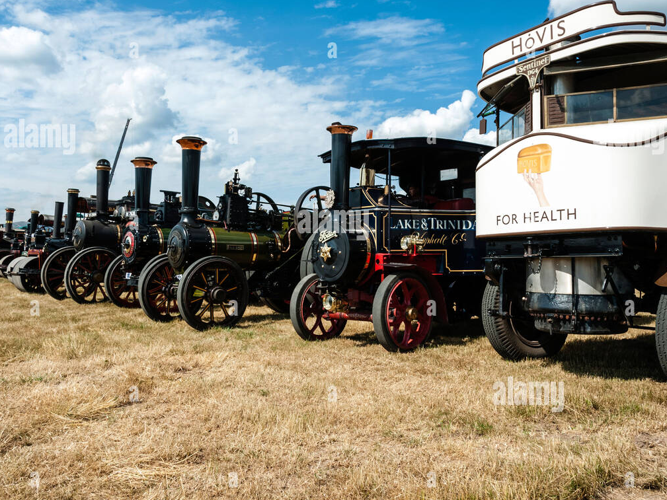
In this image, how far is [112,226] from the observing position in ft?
43.5

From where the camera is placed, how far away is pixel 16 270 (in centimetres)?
1484

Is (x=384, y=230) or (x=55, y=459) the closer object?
(x=55, y=459)

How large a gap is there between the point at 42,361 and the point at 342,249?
144 inches

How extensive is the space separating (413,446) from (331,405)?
100 centimetres

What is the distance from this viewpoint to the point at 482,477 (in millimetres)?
2822

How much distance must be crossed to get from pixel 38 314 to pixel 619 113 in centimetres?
995

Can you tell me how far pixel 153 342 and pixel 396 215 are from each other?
3628 millimetres

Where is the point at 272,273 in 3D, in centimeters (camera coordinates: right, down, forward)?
(-112, 44, 989)

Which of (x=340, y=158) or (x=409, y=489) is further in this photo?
(x=340, y=158)

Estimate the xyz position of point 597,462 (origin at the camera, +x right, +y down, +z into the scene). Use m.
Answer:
(1.46, 1.18, 2.97)

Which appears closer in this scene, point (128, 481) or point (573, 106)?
point (128, 481)

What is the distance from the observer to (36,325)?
8.54m

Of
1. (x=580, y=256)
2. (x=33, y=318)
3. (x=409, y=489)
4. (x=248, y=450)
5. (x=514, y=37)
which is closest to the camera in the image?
(x=409, y=489)

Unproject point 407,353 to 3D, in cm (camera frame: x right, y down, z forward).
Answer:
(90, 125, 651)

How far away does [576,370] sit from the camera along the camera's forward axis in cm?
538

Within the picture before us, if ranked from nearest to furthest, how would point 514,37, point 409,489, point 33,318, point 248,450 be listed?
point 409,489, point 248,450, point 514,37, point 33,318

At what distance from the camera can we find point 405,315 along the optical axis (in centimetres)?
667

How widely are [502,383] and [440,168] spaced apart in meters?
4.18

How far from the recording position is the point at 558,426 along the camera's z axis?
3802 mm

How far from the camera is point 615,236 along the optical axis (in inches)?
172

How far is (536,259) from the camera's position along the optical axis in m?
5.00

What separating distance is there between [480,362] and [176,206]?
25.4 feet
